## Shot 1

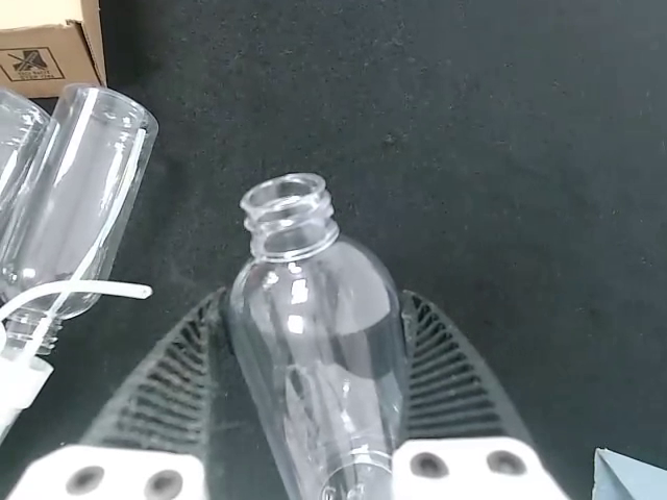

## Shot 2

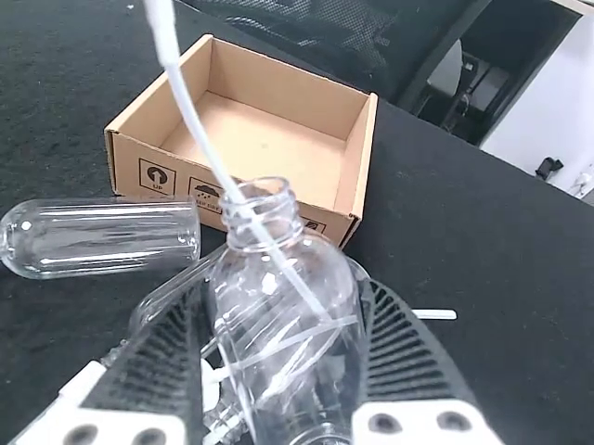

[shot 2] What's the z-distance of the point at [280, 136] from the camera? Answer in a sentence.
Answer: Seen from the camera, the point at [280, 136] lies at a depth of 14.5 in.
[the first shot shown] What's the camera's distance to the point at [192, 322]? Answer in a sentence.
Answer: The distance from the camera to the point at [192, 322] comes out to 4.8 in.
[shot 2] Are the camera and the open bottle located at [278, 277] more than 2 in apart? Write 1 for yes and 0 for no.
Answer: 1
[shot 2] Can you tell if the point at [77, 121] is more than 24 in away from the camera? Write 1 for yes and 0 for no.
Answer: 0
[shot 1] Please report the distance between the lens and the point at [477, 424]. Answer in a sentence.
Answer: Looking through the camera, the point at [477, 424] is about 3.4 in away.
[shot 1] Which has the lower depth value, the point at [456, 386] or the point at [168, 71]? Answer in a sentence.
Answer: Of the point at [456, 386] and the point at [168, 71], the camera is closer to the point at [456, 386].
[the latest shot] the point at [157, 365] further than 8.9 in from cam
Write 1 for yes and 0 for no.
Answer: 0
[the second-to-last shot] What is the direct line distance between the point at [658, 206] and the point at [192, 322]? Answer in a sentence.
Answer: A string stretched from the point at [658, 206] to the point at [192, 322] would measure 11.4 in.
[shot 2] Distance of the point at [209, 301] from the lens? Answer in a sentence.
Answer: The point at [209, 301] appears at a camera distance of 4.7 in.
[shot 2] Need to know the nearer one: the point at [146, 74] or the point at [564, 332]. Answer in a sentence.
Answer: Of the point at [146, 74] and the point at [564, 332], the lower depth value goes to the point at [564, 332].
